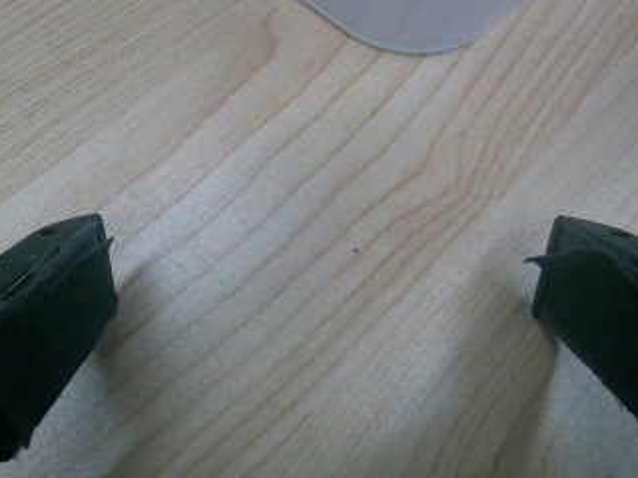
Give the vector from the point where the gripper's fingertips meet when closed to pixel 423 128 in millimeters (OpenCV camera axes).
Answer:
(25, -31, 5)

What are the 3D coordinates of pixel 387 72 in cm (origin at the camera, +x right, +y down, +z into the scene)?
(1.9, -4.7, 12.3)

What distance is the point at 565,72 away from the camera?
0.13 m

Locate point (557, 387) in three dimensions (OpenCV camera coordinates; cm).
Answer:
(5.0, 3.1, 9.4)

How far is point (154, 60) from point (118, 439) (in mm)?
98

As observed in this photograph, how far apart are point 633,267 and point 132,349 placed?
0.301ft

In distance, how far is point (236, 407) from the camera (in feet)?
0.29

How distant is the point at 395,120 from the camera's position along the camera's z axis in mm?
117

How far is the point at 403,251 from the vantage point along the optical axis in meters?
0.10

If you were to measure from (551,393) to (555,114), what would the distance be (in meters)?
0.07

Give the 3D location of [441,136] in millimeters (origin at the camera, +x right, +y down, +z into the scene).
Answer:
(32, -27, 116)

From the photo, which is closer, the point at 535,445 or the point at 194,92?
the point at 535,445

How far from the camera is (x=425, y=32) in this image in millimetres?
129

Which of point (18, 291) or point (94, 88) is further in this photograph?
point (94, 88)

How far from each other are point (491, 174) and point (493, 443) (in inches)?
2.47

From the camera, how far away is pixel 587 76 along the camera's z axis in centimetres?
12.7

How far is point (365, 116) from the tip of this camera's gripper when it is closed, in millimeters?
37

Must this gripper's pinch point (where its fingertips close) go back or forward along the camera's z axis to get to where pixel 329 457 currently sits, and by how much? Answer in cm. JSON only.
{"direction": "back", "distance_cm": 2.7}

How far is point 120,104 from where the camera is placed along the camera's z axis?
4.47 inches

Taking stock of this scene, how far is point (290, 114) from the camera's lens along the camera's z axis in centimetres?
11.6

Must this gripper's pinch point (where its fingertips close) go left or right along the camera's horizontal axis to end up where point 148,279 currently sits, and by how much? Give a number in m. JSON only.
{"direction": "left", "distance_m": 0.041}

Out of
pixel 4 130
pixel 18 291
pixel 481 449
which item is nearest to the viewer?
pixel 18 291

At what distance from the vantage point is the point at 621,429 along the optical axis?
0.09 m

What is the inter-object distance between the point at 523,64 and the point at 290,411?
11.4cm

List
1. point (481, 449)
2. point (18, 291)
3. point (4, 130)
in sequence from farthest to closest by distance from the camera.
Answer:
point (4, 130) > point (481, 449) > point (18, 291)

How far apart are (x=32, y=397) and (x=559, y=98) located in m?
0.14

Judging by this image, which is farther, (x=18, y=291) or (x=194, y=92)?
(x=194, y=92)
